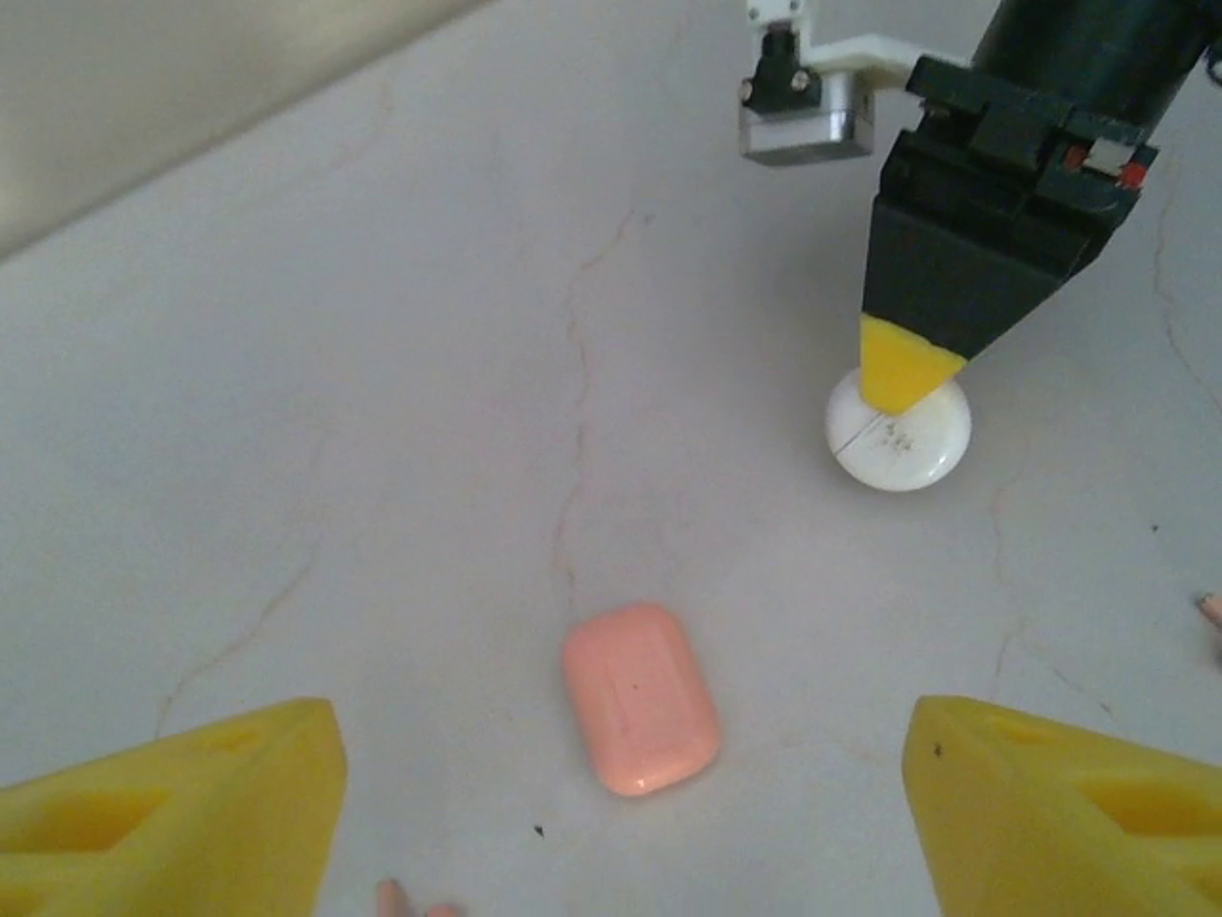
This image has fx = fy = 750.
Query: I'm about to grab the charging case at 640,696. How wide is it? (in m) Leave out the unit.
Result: 0.044
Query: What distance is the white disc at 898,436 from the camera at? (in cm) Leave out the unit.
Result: 26.3
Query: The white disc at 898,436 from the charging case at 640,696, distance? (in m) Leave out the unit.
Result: 0.126
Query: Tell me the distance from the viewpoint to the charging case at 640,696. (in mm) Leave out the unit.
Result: 246
